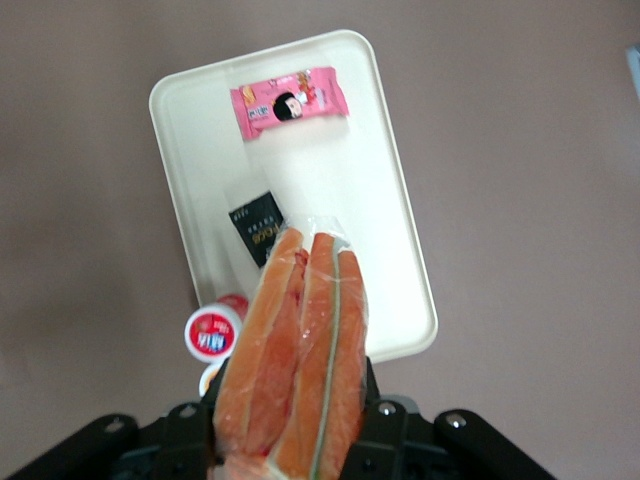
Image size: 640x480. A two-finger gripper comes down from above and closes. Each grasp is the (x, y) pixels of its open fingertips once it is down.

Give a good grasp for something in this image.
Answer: [[282, 70], [296, 141]]

